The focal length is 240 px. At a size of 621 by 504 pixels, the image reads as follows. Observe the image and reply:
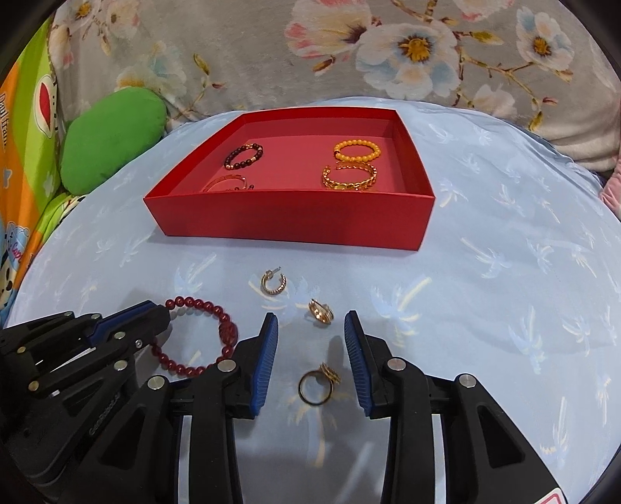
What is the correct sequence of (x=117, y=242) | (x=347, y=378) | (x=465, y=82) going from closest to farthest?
(x=347, y=378) < (x=117, y=242) < (x=465, y=82)

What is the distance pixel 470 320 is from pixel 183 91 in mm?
724

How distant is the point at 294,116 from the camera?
31.6 centimetres

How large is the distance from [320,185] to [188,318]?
176 millimetres

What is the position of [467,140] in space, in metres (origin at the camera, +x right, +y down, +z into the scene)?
(0.250, -0.194, 0.293)

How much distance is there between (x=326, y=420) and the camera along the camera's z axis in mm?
107

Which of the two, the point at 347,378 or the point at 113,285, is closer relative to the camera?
the point at 347,378

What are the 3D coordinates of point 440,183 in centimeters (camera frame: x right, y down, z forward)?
(14.3, -8.7, 23.2)

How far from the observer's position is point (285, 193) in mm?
150

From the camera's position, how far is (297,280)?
0.166m

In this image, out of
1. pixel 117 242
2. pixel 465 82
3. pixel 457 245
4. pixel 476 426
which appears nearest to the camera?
pixel 476 426

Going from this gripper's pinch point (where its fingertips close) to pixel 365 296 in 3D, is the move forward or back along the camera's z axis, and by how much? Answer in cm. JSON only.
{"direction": "forward", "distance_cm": 2.4}

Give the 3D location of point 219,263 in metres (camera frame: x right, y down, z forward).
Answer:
(-0.075, 0.002, 0.183)

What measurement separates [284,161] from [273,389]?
0.258m

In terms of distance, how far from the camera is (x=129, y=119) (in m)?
0.393

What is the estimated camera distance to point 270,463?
9.2 cm

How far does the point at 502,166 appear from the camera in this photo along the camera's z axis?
25.7 centimetres

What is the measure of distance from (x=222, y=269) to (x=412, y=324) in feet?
0.467

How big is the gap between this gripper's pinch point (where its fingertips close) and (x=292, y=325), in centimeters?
2.1

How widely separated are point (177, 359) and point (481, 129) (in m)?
0.505

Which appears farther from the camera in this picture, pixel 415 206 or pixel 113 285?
pixel 113 285

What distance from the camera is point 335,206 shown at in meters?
0.151

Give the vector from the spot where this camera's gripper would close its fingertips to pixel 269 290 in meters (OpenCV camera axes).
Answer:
(-0.030, -0.016, 0.033)

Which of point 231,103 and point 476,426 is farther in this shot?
point 231,103

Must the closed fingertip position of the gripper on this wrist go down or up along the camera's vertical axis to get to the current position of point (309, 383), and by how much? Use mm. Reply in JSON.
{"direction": "down", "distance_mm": 31}

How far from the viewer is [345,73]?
1.288 ft

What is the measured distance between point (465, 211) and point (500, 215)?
48 mm
